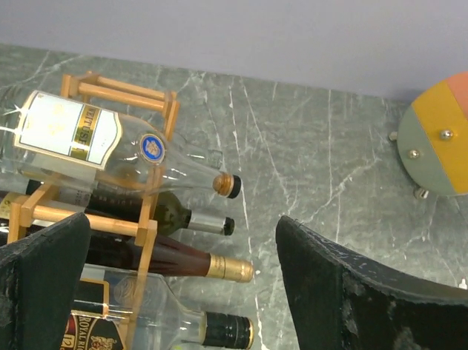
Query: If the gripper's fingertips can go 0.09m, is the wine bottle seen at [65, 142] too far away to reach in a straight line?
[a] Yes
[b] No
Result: [a]
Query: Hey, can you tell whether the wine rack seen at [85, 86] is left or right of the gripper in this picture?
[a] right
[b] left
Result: [b]
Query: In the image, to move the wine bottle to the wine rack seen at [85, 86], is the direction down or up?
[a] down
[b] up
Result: [b]
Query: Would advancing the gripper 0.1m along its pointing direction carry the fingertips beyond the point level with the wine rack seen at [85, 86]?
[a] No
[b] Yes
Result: [a]
